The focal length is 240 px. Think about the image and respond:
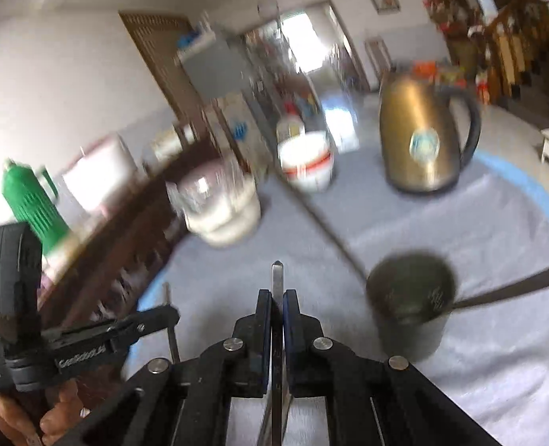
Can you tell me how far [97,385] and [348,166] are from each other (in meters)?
0.80

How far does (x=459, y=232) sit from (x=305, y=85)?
4359 mm

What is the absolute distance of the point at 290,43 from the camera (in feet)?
11.60

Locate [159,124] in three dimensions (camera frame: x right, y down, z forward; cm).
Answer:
(-109.4, -95.1, 201.4)

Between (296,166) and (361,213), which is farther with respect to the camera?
(296,166)

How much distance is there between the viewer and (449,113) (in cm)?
30.5

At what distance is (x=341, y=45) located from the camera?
3.43 meters

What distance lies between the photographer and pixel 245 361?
0.233ft

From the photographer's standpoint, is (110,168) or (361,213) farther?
(110,168)

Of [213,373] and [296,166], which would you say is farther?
[296,166]

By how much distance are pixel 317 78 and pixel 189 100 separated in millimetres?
2647

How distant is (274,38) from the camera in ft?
11.32

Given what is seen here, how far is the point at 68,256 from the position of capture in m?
0.41

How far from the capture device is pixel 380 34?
298.0 cm

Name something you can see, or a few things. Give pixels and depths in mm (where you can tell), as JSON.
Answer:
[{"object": "plastic-wrapped white container", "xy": [218, 205], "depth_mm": 475}, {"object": "red band", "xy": [315, 163]}, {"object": "green flask", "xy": [32, 202]}, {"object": "golden kettle", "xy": [420, 130], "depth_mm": 315}, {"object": "holder", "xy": [411, 305]}]

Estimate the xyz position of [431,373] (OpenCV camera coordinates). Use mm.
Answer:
(159, 150, 173)

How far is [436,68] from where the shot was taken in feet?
8.82

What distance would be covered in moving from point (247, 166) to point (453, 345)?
155.6 centimetres
